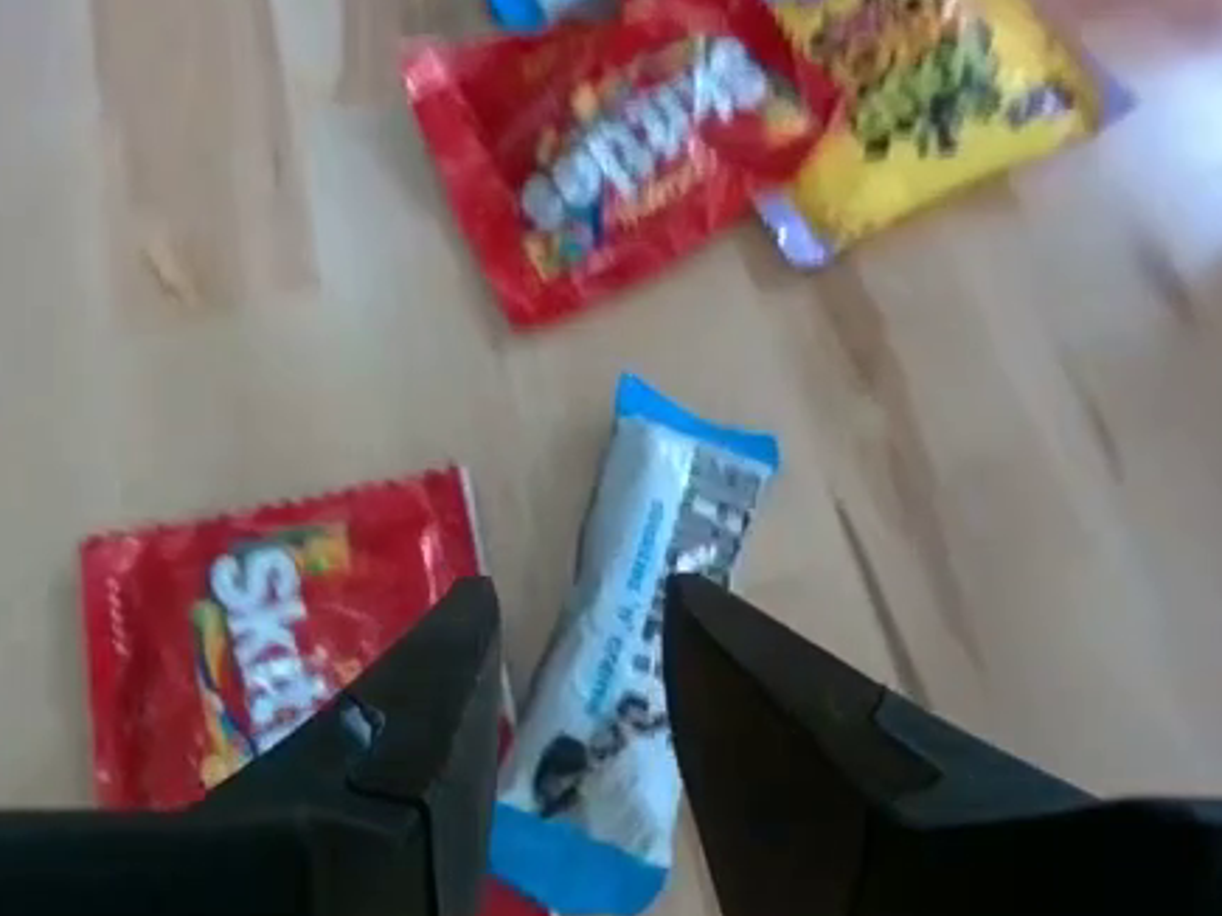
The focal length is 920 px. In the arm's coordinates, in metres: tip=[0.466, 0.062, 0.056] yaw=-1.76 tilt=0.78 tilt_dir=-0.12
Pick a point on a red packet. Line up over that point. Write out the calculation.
Red packet: at (282, 644)
Where the gripper would land: (597, 684)
Error right in the image ≈ -0.053 m
Error up in the image ≈ 0.008 m
Image right, in the arm's axes = (cos(yaw), sin(yaw)) = (cos(-1.76), sin(-1.76)) = (-0.188, -0.982)
Image up, in the arm's axes = (-sin(yaw), cos(yaw)) = (0.982, -0.188)
Move = error right × image right + error up × image up = -0.053 × (-0.188, -0.982) + 0.008 × (0.982, -0.188) = (0.018, 0.051) m
Goal = tip + move = (0.466, 0.062) + (0.018, 0.051) = (0.484, 0.113) m
Distance to move = √(0.018² + 0.051²) = 0.054 m
Lined up before the move (within 0.02 m)? 0.054 ≥ 0.02, so no
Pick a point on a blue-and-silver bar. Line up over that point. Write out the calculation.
Blue-and-silver bar: at (658, 532)
Where the gripper would land: (597, 684)
Error right in the image ≈ 0.011 m
Error up in the image ≈ 0.024 m
Image right, in the arm's axes = (cos(yaw), sin(yaw)) = (cos(-1.76), sin(-1.76)) = (-0.188, -0.982)
Image up, in the arm's axes = (-sin(yaw), cos(yaw)) = (0.982, -0.188)
Move = error right × image right + error up × image up = 0.011 × (-0.188, -0.982) + 0.024 × (0.982, -0.188) = (0.021, -0.015) m
Goal = tip + move = (0.466, 0.062) + (0.021, -0.015) = (0.487, 0.047) m
Distance to move = √(0.021² + (-0.015)²) = 0.026 m
Lined up before the move (within 0.02 m)? 0.026 ≥ 0.02, so no
